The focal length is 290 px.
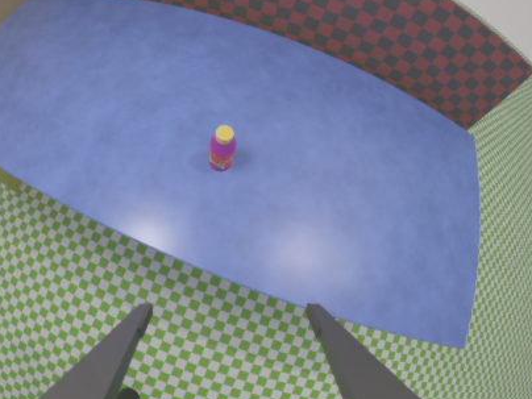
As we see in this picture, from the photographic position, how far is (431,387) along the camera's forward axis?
3.861 feet

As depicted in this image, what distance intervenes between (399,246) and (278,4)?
28.03 inches

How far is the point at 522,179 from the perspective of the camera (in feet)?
6.237

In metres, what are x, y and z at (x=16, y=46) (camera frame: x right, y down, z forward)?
(-0.747, -0.470, 0.561)

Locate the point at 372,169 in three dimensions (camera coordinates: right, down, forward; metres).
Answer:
(0.248, -0.068, 0.648)

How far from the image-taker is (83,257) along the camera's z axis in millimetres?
1052

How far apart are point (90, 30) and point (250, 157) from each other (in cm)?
61.3

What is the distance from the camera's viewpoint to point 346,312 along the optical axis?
0.526 metres

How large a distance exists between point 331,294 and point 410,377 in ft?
3.789

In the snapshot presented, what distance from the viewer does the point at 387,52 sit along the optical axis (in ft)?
2.412

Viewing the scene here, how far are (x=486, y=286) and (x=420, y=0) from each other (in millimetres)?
1720

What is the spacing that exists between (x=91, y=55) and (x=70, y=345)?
3.651 feet

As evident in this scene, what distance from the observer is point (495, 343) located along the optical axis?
4.409ft

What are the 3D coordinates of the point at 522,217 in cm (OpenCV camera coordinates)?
(211.3, 17.2, 174.6)

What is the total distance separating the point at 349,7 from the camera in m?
0.647

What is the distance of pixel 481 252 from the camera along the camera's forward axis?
4.992 feet

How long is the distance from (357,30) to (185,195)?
0.655 metres

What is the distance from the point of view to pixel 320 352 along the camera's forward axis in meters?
1.144
